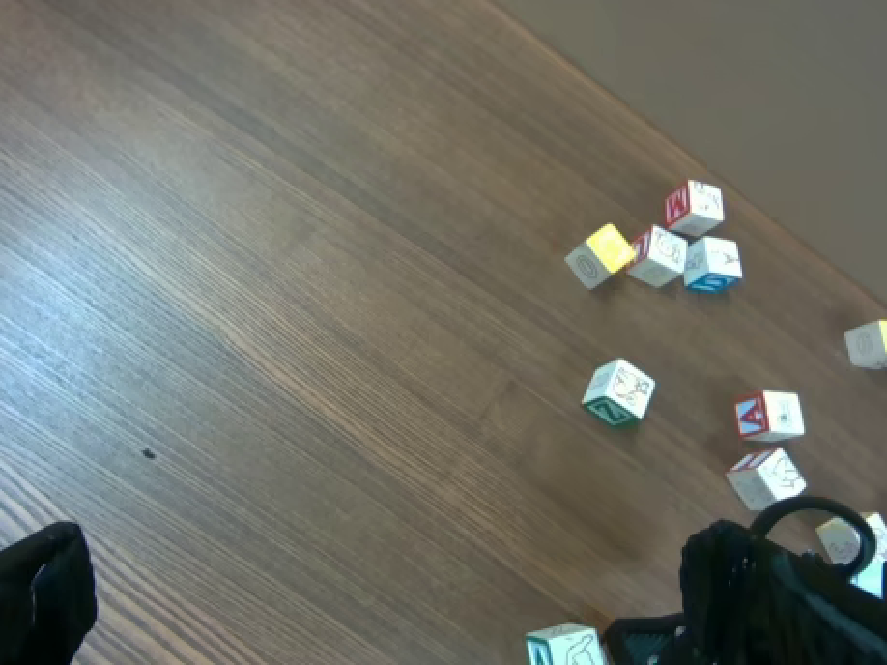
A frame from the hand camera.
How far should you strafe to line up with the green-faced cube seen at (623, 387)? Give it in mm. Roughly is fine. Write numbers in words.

right one hundred forty-five millimetres

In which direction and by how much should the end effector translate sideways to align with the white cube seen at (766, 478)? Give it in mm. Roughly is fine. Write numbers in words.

right two hundred forty-four millimetres

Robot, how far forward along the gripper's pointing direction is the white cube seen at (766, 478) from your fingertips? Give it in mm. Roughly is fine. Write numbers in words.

two hundred fifty-eight millimetres

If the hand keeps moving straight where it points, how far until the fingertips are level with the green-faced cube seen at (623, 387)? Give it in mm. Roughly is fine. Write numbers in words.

two hundred seventy-eight millimetres

